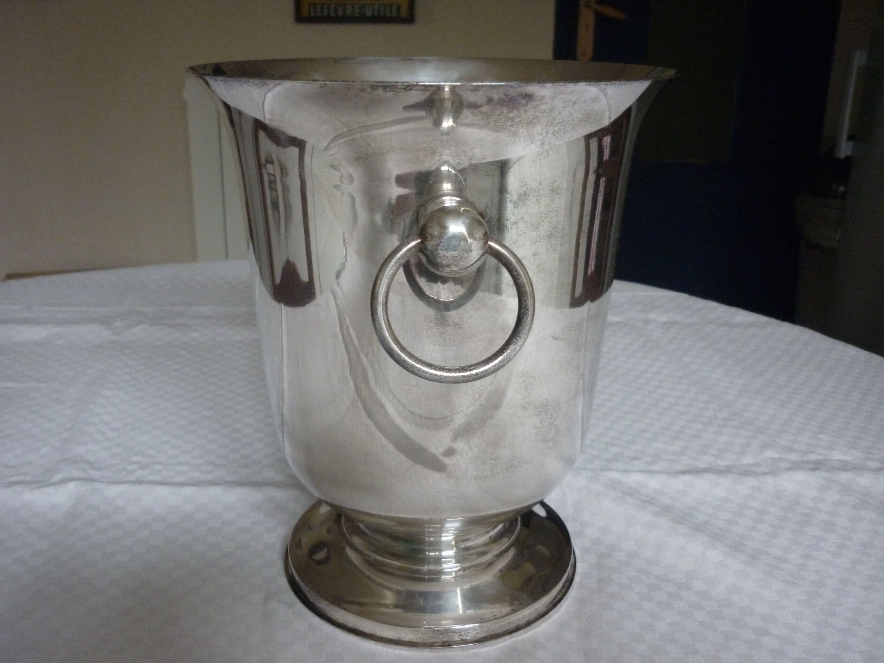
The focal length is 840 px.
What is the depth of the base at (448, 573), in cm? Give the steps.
Opposite edges: (286, 573), (574, 575)
Actual size ≈ 14.1 cm
Apparent size = √((574 − 286)² + (575 − 573)²) = 288 px
Distance = focal length × actual size / apparent size = 840 × 14.1 / 288 = 41.1 cm
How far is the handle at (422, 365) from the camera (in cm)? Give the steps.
Opposite edges: (370, 310), (534, 310)
Actual size ≈ 5.4 cm
Apparent size = 534 − 370 = 164 px
Distance = focal length × actual size / apparent size = 840 × 5.4 / 164 = 27.7 cm
